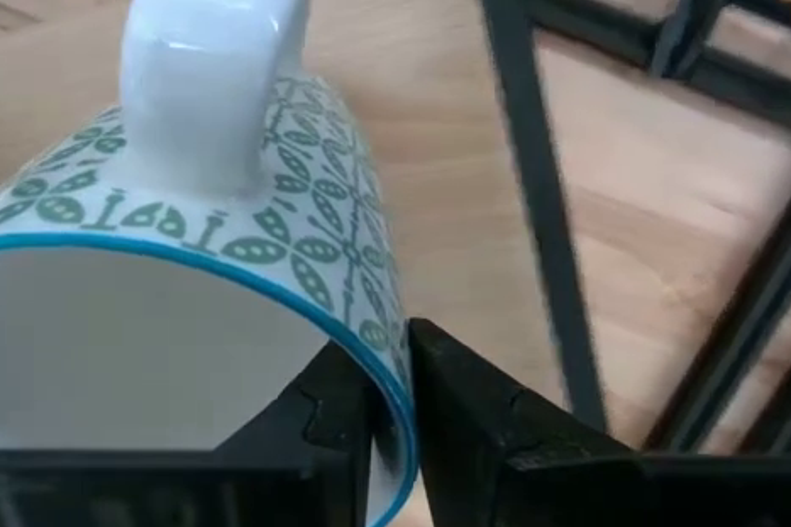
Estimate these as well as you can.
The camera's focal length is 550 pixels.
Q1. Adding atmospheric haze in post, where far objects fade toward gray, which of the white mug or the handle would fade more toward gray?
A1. the white mug

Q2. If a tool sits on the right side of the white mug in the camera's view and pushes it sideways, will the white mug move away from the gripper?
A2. yes

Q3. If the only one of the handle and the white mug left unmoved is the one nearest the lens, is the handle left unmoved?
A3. yes

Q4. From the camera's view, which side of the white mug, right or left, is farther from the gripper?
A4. left

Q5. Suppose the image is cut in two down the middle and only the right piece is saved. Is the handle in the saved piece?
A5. no

